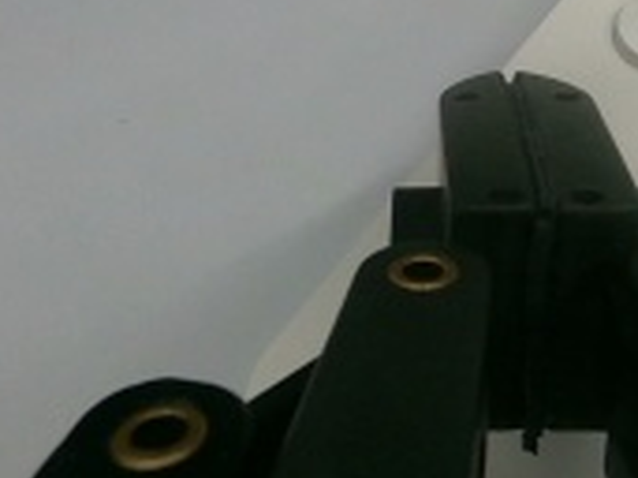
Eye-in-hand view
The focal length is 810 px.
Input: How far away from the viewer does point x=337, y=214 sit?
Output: ~14.8 cm.
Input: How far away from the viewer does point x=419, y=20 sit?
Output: ~16.4 cm.
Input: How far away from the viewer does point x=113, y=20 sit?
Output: ~17.7 cm.
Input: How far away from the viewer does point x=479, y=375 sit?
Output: ~6.4 cm.
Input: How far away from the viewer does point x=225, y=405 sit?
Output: ~6.7 cm.
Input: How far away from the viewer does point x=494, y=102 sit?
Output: ~10.1 cm.
